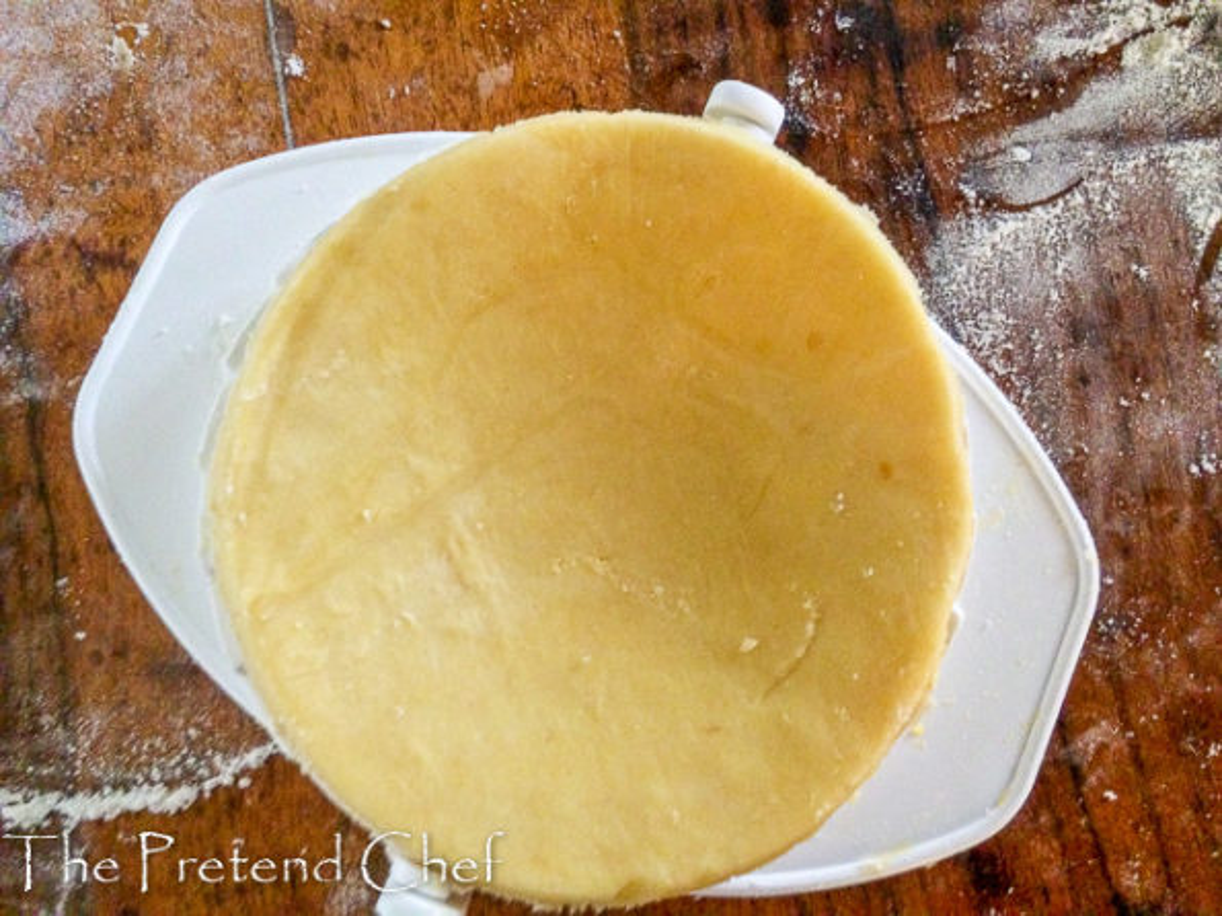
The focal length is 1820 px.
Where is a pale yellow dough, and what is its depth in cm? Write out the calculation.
Location: (594, 508)
Edge pixels: (526, 896), (668, 120)
Size in the image = sqrt((668 - 526)^2 + (896 - 120)^2) = 789 px
Real size ≈ 12.1 cm
Distance = focal length * real size / size in the image = 1820 * 12.1 / 789 = 27.9 cm
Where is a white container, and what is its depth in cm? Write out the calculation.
Location: (189, 389)
Edge pixels: (116, 323), (1060, 701)
Size in the image = sqrt((1060 - 116)^2 + (701 - 323)^2) = 1017 px
Real size ≈ 17.9 cm
Distance = focal length * real size / size in the image = 1820 * 17.9 / 1017 = 32.0 cm
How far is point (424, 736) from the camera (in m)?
0.276
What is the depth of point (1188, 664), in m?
0.362
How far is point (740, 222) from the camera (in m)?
0.281
